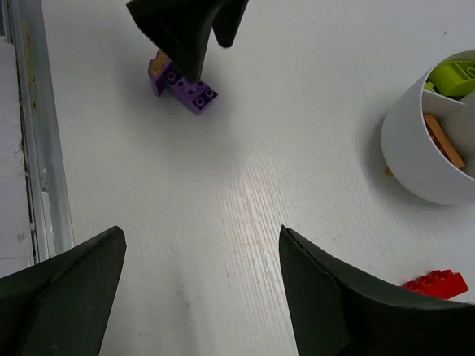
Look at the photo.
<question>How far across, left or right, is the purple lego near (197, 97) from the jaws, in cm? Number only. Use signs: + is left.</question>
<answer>1.6</answer>
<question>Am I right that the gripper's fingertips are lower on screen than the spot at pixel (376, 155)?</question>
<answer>Yes</answer>
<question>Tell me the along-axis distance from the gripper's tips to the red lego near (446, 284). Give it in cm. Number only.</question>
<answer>5.7</answer>
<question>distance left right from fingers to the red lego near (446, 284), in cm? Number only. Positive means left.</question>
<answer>-24.4</answer>
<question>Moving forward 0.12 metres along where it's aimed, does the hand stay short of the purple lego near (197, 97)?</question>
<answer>Yes</answer>
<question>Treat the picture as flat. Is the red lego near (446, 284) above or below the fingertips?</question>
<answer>Below</answer>
